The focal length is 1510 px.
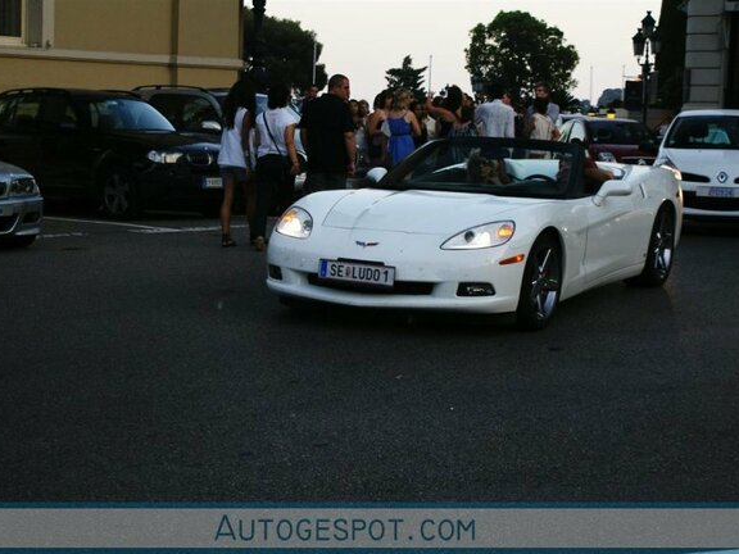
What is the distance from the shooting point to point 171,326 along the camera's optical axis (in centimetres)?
917

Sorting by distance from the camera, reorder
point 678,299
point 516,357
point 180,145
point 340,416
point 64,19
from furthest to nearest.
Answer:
point 64,19
point 180,145
point 678,299
point 516,357
point 340,416

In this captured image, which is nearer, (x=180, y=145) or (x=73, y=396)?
(x=73, y=396)

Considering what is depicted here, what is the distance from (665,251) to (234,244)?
4522 millimetres

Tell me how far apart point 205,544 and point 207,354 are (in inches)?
142

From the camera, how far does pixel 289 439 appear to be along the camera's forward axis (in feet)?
19.9

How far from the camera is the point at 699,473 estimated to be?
5.59m

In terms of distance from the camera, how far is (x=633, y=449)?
236 inches

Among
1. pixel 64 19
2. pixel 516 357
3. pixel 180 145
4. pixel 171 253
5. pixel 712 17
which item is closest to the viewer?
pixel 516 357

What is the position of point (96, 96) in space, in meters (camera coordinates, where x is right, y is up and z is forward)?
(-3.45, 2.28, 19.10)

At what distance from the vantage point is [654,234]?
11.5 metres

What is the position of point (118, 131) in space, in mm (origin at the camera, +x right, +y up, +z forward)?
(-3054, 1773, 18362)

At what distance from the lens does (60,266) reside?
41.5 feet

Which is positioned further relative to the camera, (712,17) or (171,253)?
(712,17)

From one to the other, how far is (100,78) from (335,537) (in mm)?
25687

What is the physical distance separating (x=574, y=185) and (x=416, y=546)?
572 centimetres

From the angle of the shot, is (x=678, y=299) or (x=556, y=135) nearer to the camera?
(x=678, y=299)

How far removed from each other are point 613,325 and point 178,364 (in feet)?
10.3

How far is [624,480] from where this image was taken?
547 centimetres

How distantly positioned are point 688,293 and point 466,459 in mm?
6178

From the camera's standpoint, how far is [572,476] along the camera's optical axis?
5519 millimetres

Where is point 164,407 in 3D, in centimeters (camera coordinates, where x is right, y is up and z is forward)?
(-91, -58, 670)

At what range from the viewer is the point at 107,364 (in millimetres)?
7794
